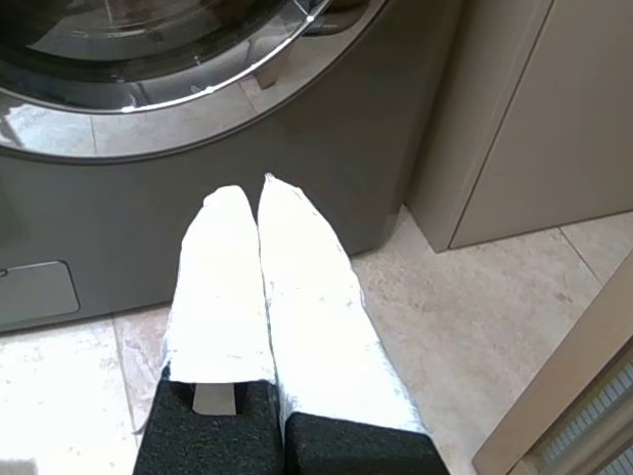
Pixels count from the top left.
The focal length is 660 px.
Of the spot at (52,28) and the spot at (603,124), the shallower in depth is the spot at (52,28).
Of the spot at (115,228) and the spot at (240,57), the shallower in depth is the spot at (240,57).
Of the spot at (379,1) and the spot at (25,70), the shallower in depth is the spot at (25,70).
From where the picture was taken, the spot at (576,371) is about 24.4 inches away.
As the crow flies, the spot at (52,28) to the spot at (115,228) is 10.2 inches.
